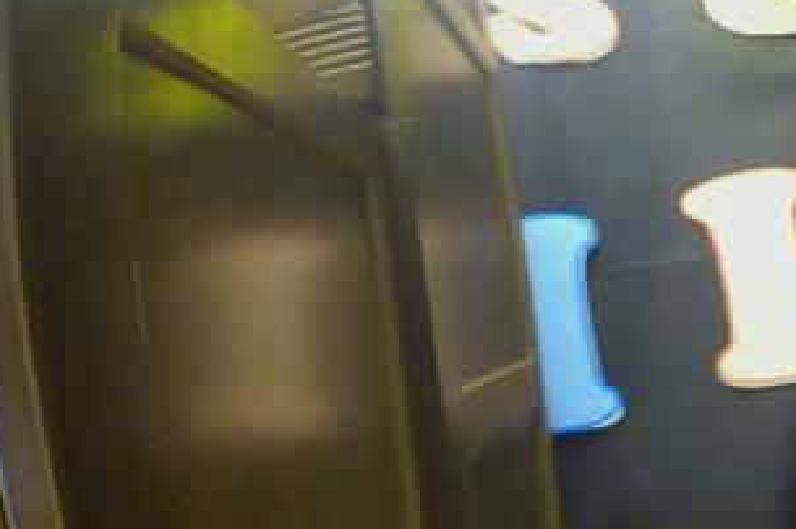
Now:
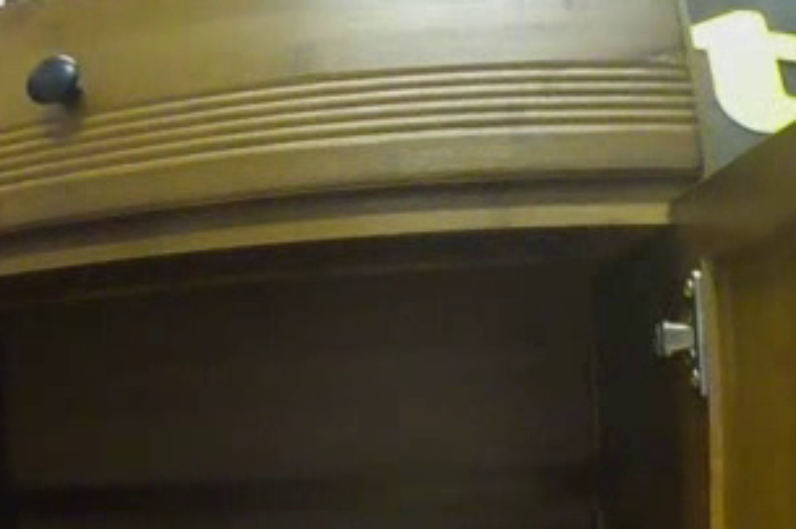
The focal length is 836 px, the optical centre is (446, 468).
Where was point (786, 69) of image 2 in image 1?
out of view
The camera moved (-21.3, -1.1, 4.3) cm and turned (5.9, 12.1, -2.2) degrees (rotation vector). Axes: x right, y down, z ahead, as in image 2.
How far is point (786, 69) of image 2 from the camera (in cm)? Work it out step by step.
Same point in image 1: out of view, so can't triangulate
Estimated depth ≈ 104.6 cm
